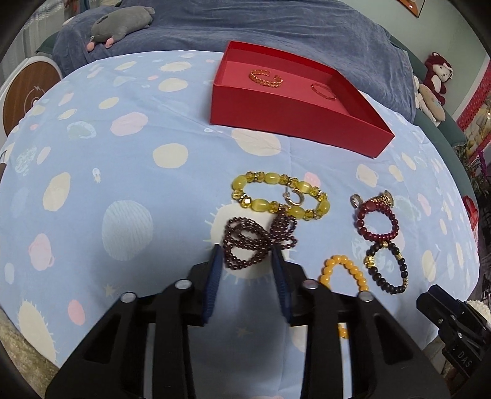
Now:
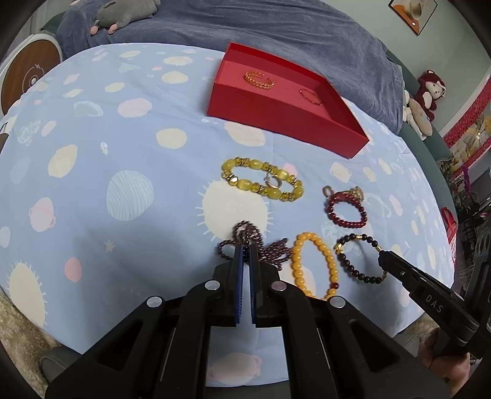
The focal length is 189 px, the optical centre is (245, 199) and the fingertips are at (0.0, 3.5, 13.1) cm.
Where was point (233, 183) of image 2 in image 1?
[246, 205]
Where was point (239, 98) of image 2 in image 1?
[245, 100]
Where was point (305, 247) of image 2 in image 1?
[335, 274]
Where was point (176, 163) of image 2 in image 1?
[177, 186]
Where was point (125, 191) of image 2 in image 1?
[120, 226]
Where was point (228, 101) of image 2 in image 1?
[233, 105]
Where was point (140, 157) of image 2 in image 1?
[135, 182]
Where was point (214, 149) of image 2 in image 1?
[222, 163]
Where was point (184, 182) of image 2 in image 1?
[188, 209]
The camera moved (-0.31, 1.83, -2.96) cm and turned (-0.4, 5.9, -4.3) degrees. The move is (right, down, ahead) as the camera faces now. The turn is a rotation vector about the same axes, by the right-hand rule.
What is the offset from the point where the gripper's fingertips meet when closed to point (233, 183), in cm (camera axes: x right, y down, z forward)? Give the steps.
Match in image 1: (246, 205)
Lens distortion: small
Corrected for the turn = (246, 205) rotated by (0.4, -5.9, 4.3) degrees = (226, 203)
Disparity in y = 203 - 183 = 20 px
Pixels from centre = 203 - 199 = 4 px
Depth = (focal length * move down - pixels from centre * move ahead) / disparity = (189 * 1.83 - 4 * (-2.96)) / 20 = (345.87 - (-11.84)) / 20 = 357.71 / 20 = 17.9 cm
Right of the camera = (x - centre x) * depth / focal length = (233 - 245) * 17.9 / 189 = -1.1 cm
Down from the camera = (y - centre y) * depth / focal length = (183 - 199) * 17.9 / 189 = -1.5 cm
Offset = (right, down, depth) - fingertips = (-1.1, -1.5, 17.9) - (0.0, 3.5, 13.1) = (-1.1, -5.0, 4.8) cm
Between the fingers? no
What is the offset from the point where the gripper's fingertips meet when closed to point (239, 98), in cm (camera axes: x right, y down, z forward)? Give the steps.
Match in image 1: (245, 100)
Lens distortion: too large to triangulate
Depth: about 19.5 cm
Right of the camera: about -0.7 cm
Down from the camera: about -11.5 cm
Offset = (right, down, depth) - fingertips = (-0.7, -11.5, 19.5) - (0.0, 3.5, 13.1) = (-0.7, -15.0, 6.4) cm
Between the fingers? no
